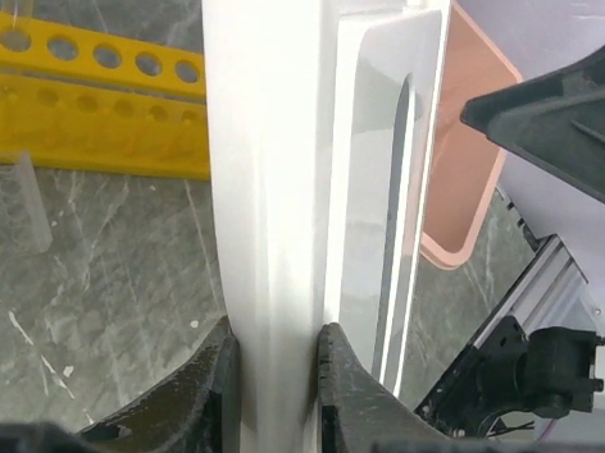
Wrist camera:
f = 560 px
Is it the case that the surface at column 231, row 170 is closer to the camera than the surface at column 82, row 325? Yes.
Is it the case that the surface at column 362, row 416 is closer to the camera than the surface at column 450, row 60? Yes.
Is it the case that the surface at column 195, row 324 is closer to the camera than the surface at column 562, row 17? Yes.
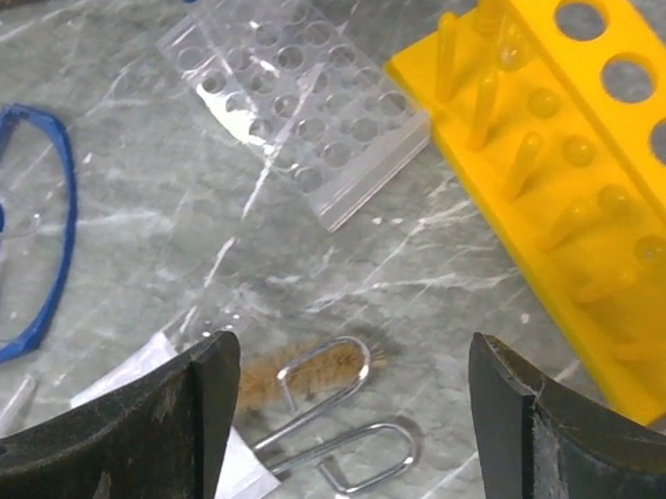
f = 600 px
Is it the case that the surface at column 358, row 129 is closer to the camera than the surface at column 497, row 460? No.
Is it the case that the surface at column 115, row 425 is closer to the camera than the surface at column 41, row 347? Yes.
